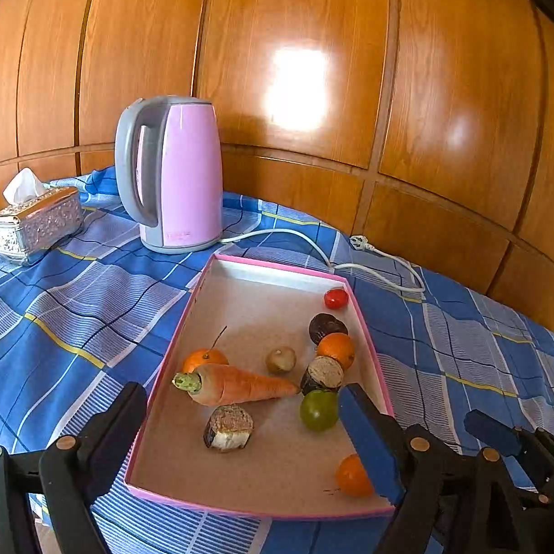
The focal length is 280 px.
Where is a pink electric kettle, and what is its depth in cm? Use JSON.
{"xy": [167, 137], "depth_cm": 31.4}
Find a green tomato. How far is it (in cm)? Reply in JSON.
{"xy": [318, 408], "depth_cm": 19.5}
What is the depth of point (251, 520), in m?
0.146
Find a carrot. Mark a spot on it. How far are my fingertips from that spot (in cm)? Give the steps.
Where the fingertips would meet: pixel (241, 380), depth ≈ 13.1 cm
Carrot: pixel (210, 383), depth ≈ 17.3 cm
Ahead = object depth - fingertip depth = 17.3 - 13.1 = 4.2 cm
Right of the fingertips ≈ -2.0 cm
Down from the fingertips ≈ 1.4 cm
Straight-line distance = sqrt(ahead^2 + right^2 + down^2) = sqrt(4.2^2 + (-2.0)^2 + 1.4^2) = 4.9 cm
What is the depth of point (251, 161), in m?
0.517
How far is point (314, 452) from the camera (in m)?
0.190
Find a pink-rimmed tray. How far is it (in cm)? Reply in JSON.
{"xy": [283, 474], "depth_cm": 17.4}
